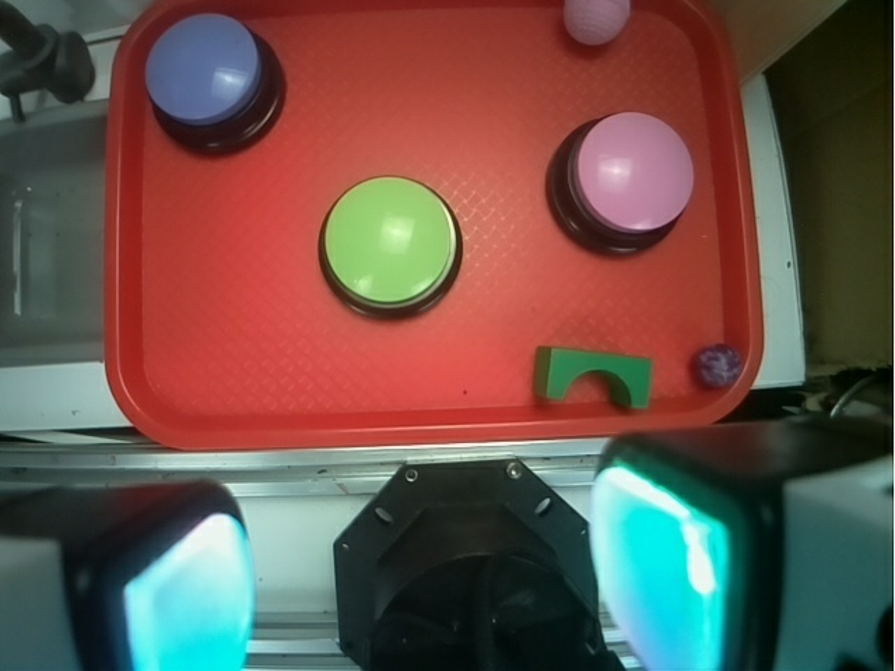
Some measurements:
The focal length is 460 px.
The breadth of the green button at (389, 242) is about 8.3 centimeters.
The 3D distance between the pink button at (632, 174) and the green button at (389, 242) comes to 14.8 centimeters.
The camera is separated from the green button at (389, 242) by 26.1 centimeters.
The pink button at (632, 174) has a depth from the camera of 26.5 centimeters.
